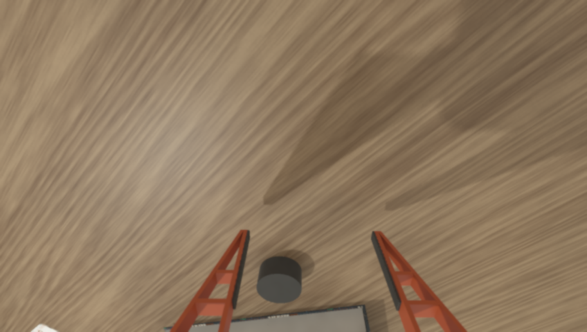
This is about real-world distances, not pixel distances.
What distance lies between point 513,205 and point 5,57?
0.25m

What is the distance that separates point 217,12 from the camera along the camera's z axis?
0.359ft

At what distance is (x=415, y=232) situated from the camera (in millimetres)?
161

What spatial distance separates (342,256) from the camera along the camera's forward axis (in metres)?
0.17

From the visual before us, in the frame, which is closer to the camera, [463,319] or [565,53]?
[565,53]

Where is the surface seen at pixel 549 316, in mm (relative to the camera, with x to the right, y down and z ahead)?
(179, 105, 194)

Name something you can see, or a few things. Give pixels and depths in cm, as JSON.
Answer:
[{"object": "cap", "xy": [280, 279], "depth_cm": 16.5}]

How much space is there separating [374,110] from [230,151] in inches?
2.83

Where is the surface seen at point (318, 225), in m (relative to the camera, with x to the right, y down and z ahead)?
(0.014, 0.035, 0.162)

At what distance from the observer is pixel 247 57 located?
0.12 meters

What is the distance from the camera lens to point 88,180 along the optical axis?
0.15m

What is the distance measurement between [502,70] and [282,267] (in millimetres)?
146

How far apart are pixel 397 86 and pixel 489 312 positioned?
181 mm

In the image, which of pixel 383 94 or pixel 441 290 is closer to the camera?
pixel 383 94

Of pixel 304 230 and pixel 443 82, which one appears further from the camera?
pixel 304 230

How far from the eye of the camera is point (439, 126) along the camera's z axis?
0.13 metres

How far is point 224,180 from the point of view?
0.15 meters

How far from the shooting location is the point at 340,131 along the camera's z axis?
0.13 m
